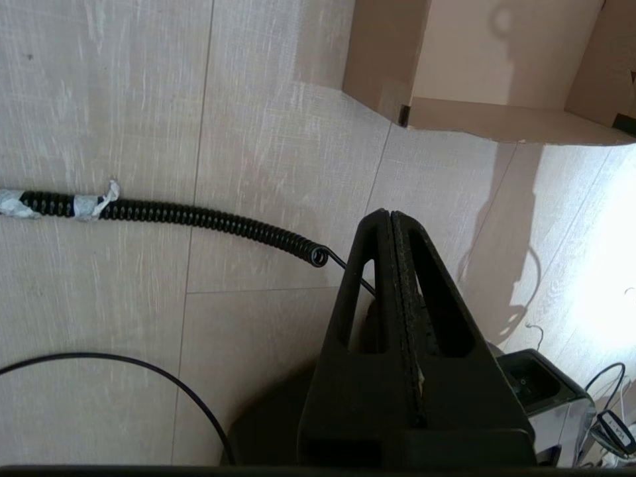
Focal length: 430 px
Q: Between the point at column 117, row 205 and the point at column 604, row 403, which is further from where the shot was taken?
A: point at column 604, row 403
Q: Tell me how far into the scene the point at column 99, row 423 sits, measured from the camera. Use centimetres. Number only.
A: 56.9
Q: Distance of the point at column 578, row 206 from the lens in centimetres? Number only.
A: 68.0
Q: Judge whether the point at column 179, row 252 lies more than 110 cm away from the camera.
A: Nope
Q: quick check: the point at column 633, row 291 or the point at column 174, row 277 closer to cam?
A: point at column 174, row 277
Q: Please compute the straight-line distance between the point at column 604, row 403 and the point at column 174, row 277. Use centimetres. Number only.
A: 125.0
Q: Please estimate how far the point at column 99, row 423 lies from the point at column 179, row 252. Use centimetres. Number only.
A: 27.0
